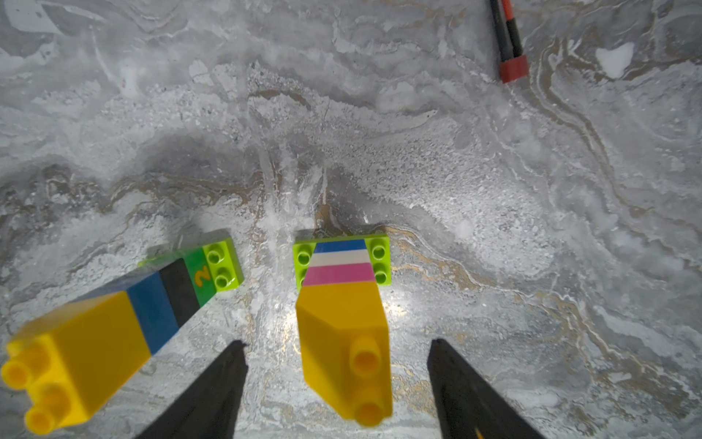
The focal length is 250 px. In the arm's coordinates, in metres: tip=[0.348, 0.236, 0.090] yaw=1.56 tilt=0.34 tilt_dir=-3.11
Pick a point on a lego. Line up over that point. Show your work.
Lego: at (344, 342)
Spot straight below the gripper: (341, 355)
Offset right in the image ≈ 0.001 m
Offset up in the image ≈ 0.018 m
Image right, in the arm's axes = (cos(yaw), sin(yaw)) = (cos(1.56), sin(1.56)) = (0.011, 1.000)
Image up, in the arm's axes = (-sin(yaw), cos(yaw)) = (-1.000, 0.011)
Move = offset right × image right + offset up × image up = 0.001 × (0.011, 1.000) + 0.018 × (-1.000, 0.011) = (-0.018, 0.001) m
Target = tip + move = (0.348, 0.236) + (-0.018, 0.001) = (0.330, 0.237) m
Length of the move = √((-0.018)² + 0.001²) = 0.018 m
Lined up to begin with (within 0.02 m)? 0.018 < 0.02, so yes
